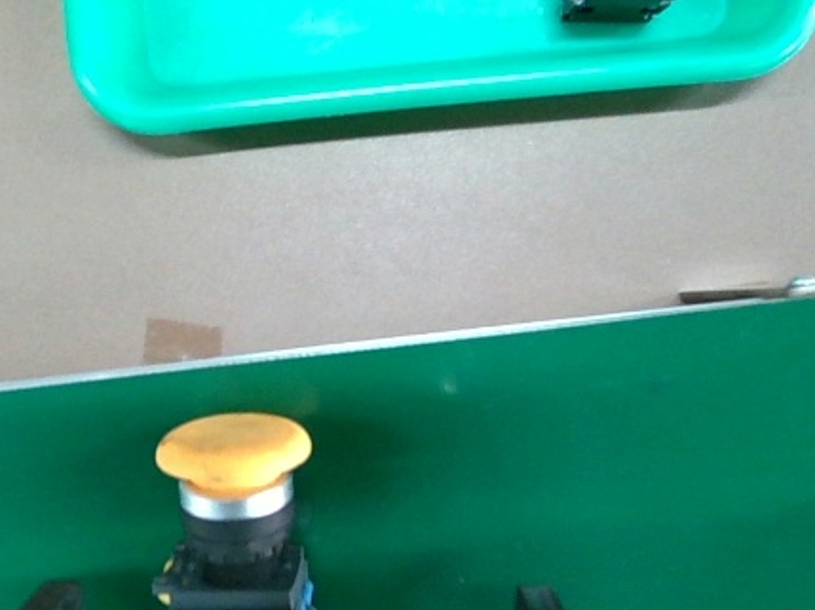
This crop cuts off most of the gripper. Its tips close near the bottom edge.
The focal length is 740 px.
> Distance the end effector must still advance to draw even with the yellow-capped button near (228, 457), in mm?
20 mm more.
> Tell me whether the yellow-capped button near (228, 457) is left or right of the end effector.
Left for the yellow-capped button near (228, 457).
